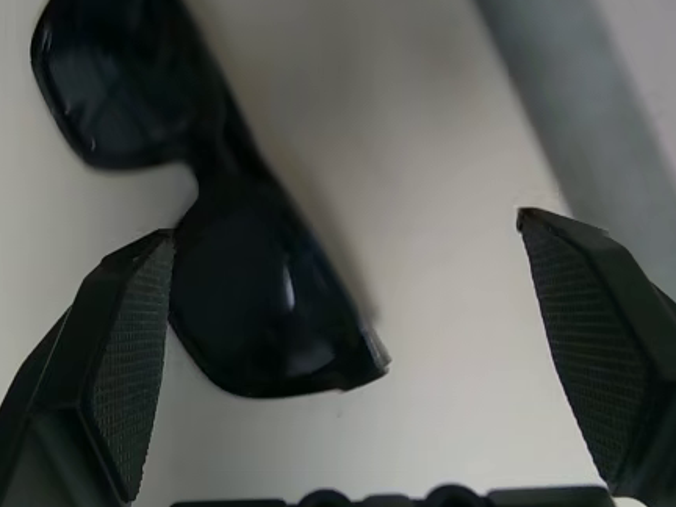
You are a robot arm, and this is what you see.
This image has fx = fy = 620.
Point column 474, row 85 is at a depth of 186 mm.
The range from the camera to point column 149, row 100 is 174 mm.
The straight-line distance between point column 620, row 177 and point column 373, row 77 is 79 mm.
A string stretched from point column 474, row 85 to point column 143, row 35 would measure 99 mm.
